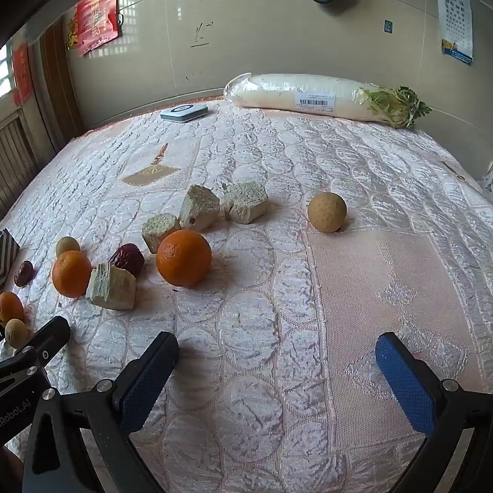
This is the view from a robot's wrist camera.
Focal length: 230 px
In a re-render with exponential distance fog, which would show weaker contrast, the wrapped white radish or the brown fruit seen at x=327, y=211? the wrapped white radish
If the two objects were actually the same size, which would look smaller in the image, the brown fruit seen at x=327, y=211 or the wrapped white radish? the wrapped white radish
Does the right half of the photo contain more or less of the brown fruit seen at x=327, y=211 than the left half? more
